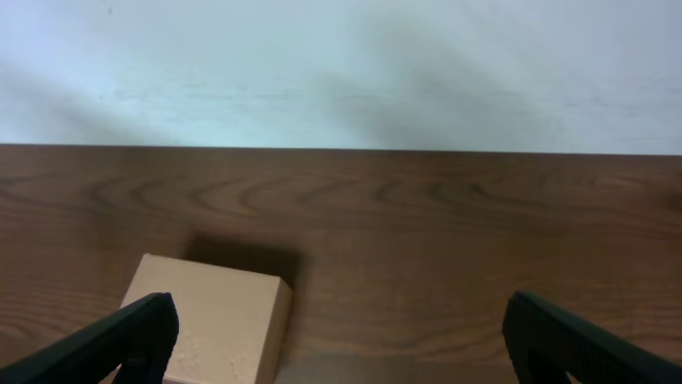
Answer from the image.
Moving forward 0.5 meters along where it's aimed, does the hand stay short of the container located at (x=213, y=320)?
No

Q: in the gripper's own frame, how should the end effector translate to align with the container located at (x=213, y=320)? [metres] Number only. Positive means right and up.
-0.156, -0.254

